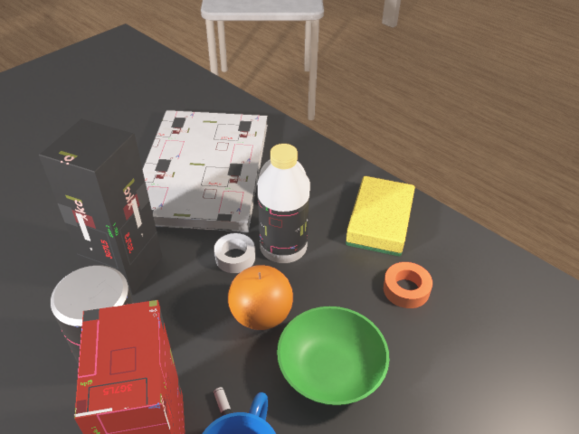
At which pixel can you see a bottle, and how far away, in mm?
(283, 206), 655 mm

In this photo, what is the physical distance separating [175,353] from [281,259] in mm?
178

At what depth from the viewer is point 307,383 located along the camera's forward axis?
0.600 metres

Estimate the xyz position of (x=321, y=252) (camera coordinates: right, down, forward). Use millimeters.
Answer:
(42, 47, 740)

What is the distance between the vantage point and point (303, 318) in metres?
0.633

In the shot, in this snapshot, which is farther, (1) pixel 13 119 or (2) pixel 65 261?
(1) pixel 13 119

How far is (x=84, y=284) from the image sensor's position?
1.840ft

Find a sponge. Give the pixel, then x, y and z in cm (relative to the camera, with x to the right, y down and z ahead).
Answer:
(380, 216), at (12.0, -0.1, 74.7)

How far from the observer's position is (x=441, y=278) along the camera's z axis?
712 mm

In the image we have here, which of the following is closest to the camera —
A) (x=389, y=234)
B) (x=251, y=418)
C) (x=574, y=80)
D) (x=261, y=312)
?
(x=251, y=418)

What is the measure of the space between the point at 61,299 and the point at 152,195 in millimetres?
264

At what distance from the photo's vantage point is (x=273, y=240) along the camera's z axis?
70.0 cm

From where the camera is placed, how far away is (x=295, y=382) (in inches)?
23.08

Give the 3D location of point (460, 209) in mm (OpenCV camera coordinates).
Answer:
(592, -27, 1963)

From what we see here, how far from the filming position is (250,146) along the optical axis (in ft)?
2.838

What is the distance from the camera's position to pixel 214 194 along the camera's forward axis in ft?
2.586

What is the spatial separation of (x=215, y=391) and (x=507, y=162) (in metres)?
1.842

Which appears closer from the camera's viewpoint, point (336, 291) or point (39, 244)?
point (336, 291)

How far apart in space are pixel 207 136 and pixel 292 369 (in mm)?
423
